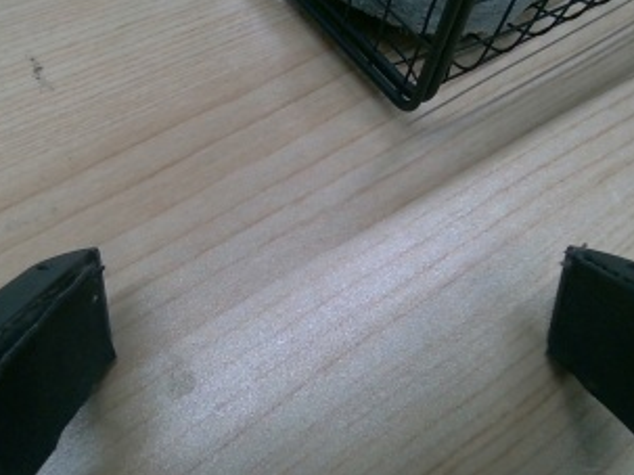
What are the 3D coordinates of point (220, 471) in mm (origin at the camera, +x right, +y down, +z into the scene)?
(-19, 46, 87)

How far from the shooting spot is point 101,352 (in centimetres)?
7.9

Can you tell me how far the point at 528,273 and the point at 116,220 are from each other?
10.0 cm

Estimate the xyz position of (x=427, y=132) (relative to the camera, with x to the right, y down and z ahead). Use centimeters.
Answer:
(3.0, -2.9, 12.8)

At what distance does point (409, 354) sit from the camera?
0.100 m

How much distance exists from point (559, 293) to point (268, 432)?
0.204 ft

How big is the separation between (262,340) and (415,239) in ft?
0.145

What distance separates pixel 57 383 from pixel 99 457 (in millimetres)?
30

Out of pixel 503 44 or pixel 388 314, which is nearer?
pixel 388 314

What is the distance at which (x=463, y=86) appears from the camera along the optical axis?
13.7cm

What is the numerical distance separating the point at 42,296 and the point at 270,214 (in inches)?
2.34

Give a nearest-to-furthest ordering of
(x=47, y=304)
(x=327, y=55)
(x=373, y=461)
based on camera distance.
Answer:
(x=47, y=304), (x=373, y=461), (x=327, y=55)

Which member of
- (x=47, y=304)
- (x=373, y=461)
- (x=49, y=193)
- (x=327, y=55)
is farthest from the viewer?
(x=327, y=55)

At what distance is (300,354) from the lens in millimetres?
98

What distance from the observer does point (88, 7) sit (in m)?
0.144

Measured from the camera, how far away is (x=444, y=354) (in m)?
0.100

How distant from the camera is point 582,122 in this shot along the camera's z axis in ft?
0.435

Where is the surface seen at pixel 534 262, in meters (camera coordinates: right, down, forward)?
(0.051, 0.006, 0.112)

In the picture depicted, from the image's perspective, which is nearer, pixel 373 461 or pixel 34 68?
pixel 373 461

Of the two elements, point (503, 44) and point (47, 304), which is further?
point (503, 44)

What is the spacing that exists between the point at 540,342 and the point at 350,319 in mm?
42

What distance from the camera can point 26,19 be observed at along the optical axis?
13.9cm

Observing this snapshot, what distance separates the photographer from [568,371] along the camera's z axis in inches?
3.93
